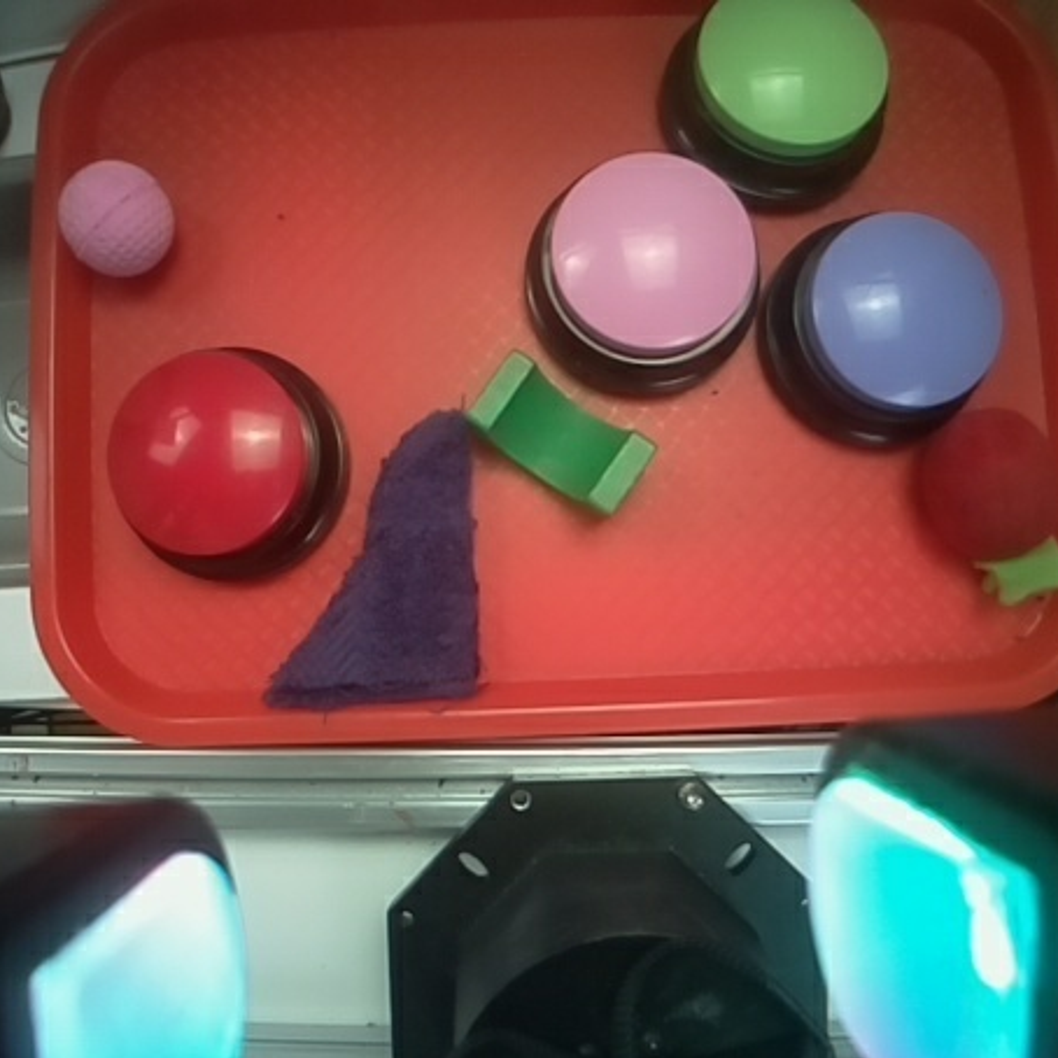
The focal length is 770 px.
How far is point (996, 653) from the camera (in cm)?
29.0
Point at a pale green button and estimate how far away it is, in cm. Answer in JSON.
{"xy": [786, 82], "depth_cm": 26.6}
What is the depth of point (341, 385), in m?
0.29
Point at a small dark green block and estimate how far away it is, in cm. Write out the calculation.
Location: (560, 434)
Edge pixels: (487, 387), (633, 488)
Size in the image = sqrt((633 - 487)**2 + (488 - 387)**2) = 178 px
True size ~ 6.0 cm
Distance = focal length * true size / size in the image = 770 * 6.0 / 178 = 26.0 cm
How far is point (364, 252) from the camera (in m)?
0.29
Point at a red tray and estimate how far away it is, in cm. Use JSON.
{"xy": [364, 138], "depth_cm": 29.3}
